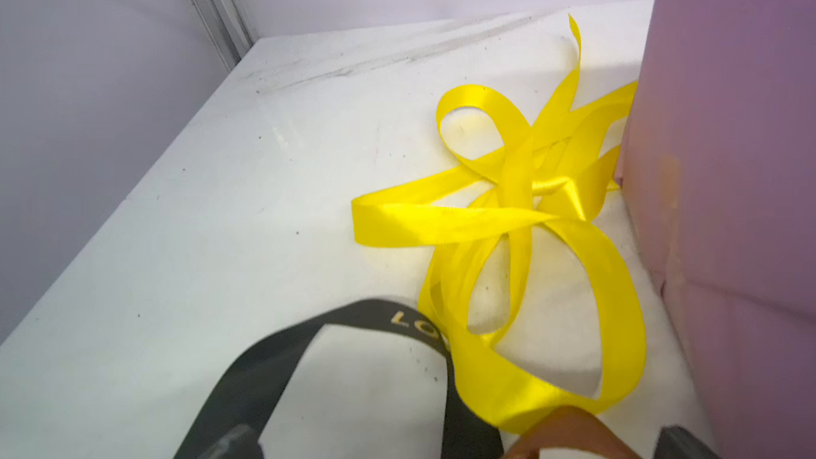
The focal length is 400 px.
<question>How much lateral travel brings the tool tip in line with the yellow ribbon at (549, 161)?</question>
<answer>It comes to 5.1 centimeters to the right.</answer>
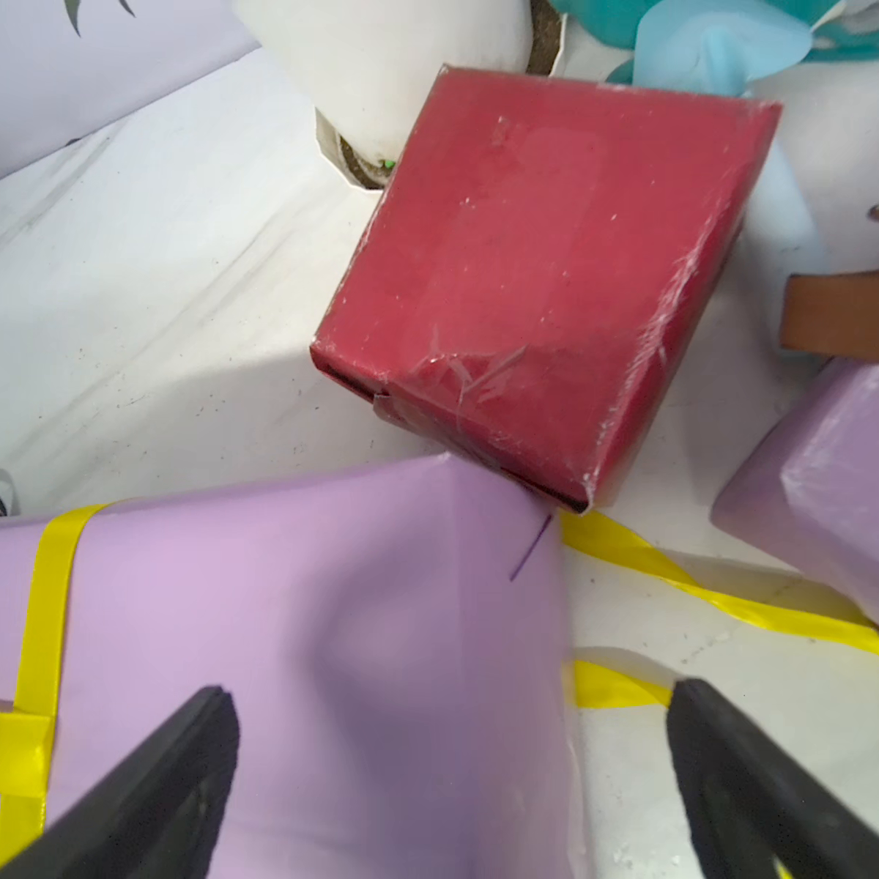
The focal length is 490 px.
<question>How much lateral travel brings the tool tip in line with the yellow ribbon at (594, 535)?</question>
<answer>It comes to 6.5 centimeters to the right.</answer>
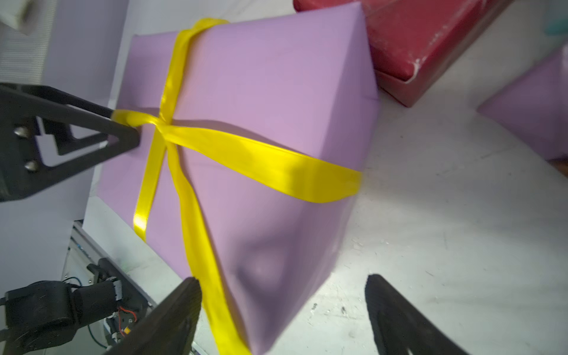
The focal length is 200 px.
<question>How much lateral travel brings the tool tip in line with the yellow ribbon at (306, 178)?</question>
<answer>It comes to 1.2 centimeters to the right.</answer>
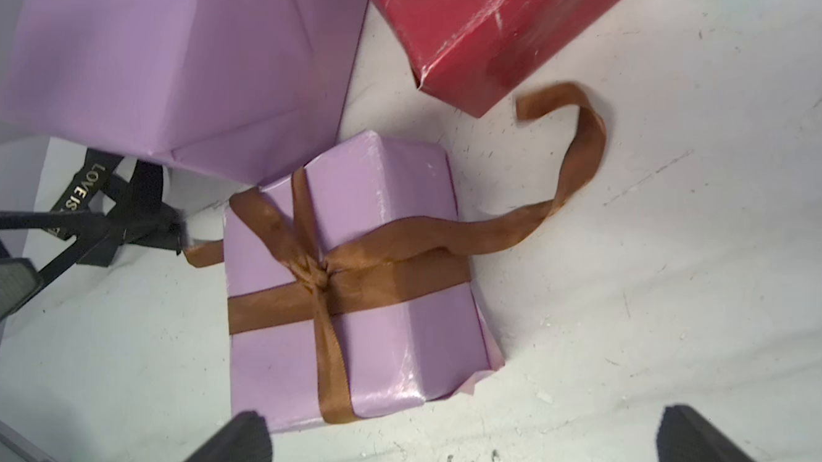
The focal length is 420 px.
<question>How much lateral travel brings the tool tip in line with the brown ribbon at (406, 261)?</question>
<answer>It comes to 2.8 centimeters to the left.</answer>
